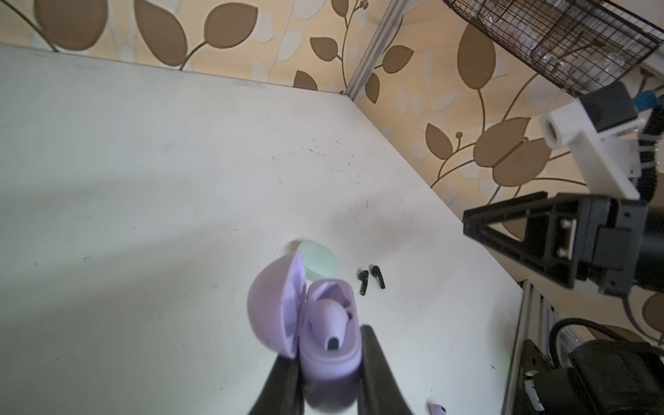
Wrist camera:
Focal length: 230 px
1. Compare the true physical dimensions of the case lid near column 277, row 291 and the lavender charging case near column 301, row 322. Which is smaller? Answer in JSON.
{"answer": "case lid"}
2. The spot occupied by the lavender charging case near column 301, row 322 is where the case lid near column 277, row 291 needs to end up; what move in the camera's left/right, up/down and forward/back directions gets it there? Answer in cm. Use signs: + is right and up and forward. Answer in JSON.
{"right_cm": 0.7, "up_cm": -1.0, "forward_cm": 0.3}
